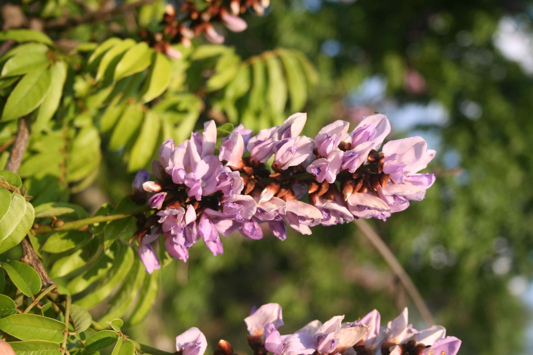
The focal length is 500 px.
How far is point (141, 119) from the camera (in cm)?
32.4
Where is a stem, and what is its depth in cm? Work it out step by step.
Location: (91, 220)
Endpoints: (33, 232), (150, 208)
Size in pixels = √((150 - 33)² + (232 - 208)²) = 119 px
Real size ≈ 5.1 cm
Depth = focal length · real size / size in pixels = 500 · 5.1 / 119 = 21.4 cm
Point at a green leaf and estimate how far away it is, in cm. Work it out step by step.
Location: (125, 294)
Endpoints: (105, 326), (143, 264)
Size in pixels = √((143 - 105)² + (326 - 264)²) = 73 px
Real size ≈ 3.8 cm
Depth = focal length · real size / size in pixels = 500 · 3.8 / 73 = 26.0 cm
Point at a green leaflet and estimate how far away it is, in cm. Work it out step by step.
Location: (51, 96)
Endpoints: (38, 131), (63, 62)
Size in pixels = √((63 - 38)² + (131 - 62)²) = 73 px
Real size ≈ 4.1 cm
Depth = focal length · real size / size in pixels = 500 · 4.1 / 73 = 28.1 cm
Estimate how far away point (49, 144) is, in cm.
30.5
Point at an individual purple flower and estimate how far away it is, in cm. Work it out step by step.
Location: (404, 157)
Endpoints: (385, 173), (423, 140)
Size in pixels = √((423 - 385)² + (173 - 140)²) = 50 px
Real size ≈ 2.1 cm
Depth = focal length · real size / size in pixels = 500 · 2.1 / 50 = 21.0 cm
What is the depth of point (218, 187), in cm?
19.9
